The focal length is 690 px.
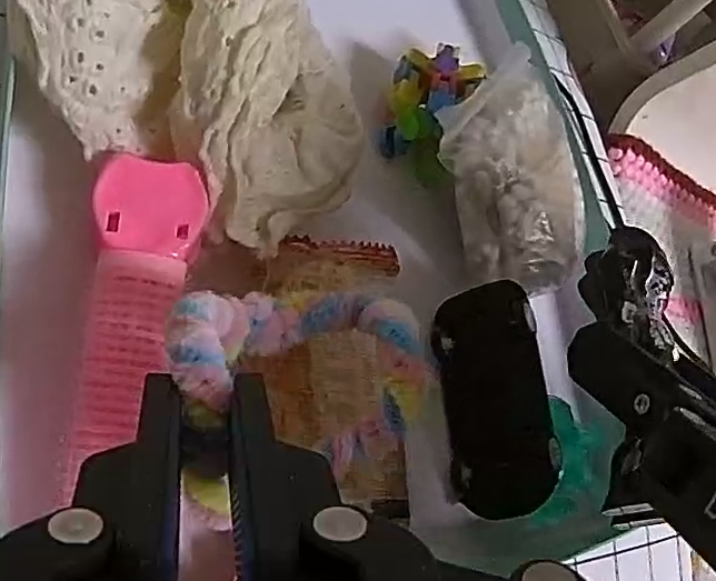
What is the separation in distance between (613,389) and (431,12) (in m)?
0.211

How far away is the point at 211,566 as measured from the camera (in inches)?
5.88

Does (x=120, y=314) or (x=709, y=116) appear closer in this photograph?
(x=120, y=314)

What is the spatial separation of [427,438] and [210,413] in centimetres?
11.2

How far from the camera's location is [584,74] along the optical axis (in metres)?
0.481

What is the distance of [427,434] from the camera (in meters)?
0.215

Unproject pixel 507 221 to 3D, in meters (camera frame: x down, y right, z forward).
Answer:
(-0.021, 0.049, 0.217)

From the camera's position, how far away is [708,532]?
113mm

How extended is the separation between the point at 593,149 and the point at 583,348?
0.672 ft

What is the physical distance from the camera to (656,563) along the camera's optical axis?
0.274 meters

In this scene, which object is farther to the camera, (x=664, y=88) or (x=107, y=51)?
(x=664, y=88)

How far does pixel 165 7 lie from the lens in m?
0.151

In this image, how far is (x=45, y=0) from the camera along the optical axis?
0.437 ft

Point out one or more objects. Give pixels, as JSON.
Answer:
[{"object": "pastel rope ring", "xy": [289, 344]}]

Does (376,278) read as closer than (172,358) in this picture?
No

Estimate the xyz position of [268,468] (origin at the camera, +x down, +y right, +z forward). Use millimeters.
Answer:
(25, -12, 95)

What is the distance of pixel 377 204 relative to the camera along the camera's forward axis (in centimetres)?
23.8

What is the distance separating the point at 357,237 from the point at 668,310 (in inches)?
9.35
